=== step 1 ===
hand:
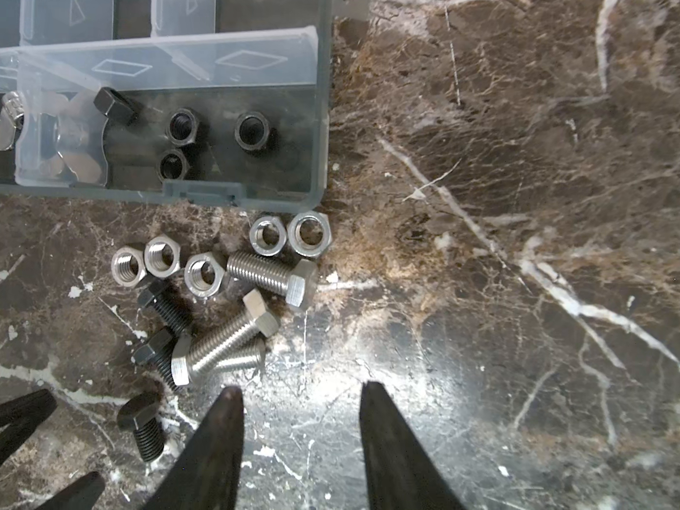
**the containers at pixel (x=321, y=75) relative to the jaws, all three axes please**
0.9 cm to the right, 7.4 cm up and 8.5 cm forward from the fingertips.

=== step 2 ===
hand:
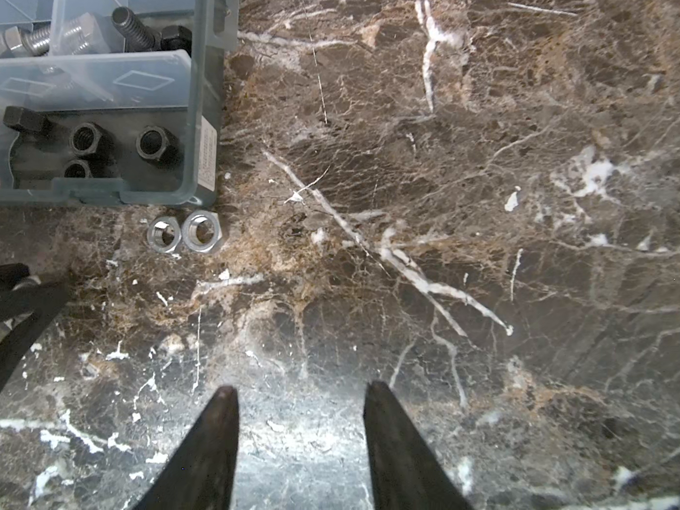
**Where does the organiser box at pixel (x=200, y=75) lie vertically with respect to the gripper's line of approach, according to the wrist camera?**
Just 7.1 cm up.

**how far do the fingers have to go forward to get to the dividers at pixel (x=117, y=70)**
Still 12.7 cm.

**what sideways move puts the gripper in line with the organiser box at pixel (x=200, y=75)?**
5.0 cm to the left to line up with the organiser box at pixel (x=200, y=75).

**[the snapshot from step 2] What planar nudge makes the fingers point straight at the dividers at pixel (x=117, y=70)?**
9.6 cm to the left and 7.3 cm up in the gripper's frame.

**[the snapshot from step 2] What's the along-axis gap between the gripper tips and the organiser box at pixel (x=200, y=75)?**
That'd be 12.0 cm.

